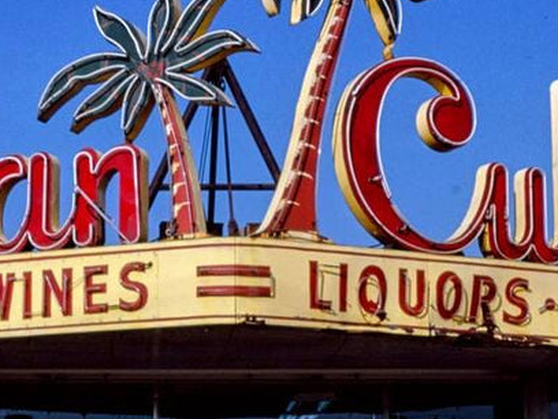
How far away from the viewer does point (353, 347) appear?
1743 cm

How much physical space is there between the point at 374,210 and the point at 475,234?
3.60 feet

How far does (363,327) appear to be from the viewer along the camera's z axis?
16240mm

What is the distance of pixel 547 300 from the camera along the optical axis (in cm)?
1735

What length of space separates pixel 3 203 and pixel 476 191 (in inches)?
177

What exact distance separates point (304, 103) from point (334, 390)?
13.3 ft

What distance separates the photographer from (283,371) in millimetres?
19473

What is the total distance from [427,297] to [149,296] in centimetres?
259

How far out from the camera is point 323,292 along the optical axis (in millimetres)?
16016

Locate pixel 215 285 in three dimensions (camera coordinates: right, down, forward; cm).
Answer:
(-54, 65, 1561)

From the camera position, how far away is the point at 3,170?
1692 centimetres

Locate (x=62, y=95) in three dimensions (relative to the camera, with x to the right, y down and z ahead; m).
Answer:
(-2.05, -1.08, 17.22)

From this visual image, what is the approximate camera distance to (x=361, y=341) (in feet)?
55.5

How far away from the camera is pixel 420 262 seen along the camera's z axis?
16691mm

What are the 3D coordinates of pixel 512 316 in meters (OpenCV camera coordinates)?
(2.17, 1.00, 17.14)

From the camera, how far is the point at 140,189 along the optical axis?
16500mm

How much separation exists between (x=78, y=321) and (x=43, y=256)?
27.5 inches

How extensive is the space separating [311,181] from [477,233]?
1.81 meters
